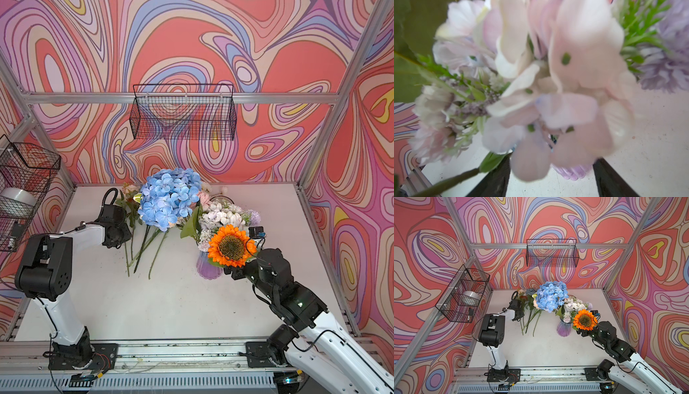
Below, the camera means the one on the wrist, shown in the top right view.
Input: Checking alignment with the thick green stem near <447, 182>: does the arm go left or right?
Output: Left.
